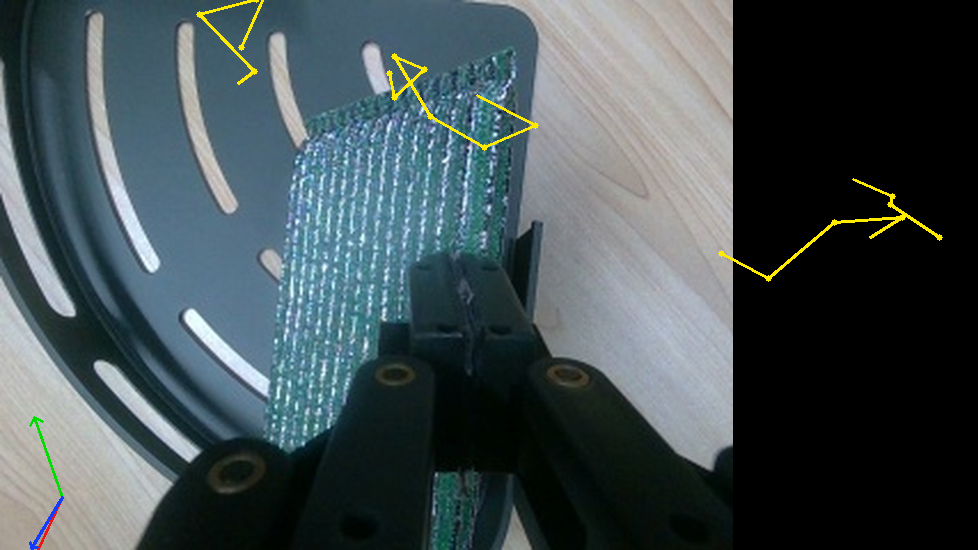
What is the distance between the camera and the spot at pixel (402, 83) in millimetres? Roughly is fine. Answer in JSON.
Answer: {"value_mm": 209}
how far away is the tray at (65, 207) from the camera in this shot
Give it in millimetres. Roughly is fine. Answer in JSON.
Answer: {"value_mm": 218}
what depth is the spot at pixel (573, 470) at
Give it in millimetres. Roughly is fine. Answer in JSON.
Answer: {"value_mm": 56}
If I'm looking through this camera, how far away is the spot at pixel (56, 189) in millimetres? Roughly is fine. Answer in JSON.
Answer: {"value_mm": 219}
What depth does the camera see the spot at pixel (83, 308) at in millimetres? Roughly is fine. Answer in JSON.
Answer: {"value_mm": 205}
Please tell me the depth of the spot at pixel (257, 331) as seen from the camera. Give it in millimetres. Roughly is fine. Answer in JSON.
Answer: {"value_mm": 207}
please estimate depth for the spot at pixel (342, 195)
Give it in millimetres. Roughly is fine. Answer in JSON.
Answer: {"value_mm": 174}
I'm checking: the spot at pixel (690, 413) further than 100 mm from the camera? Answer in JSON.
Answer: {"value": true}
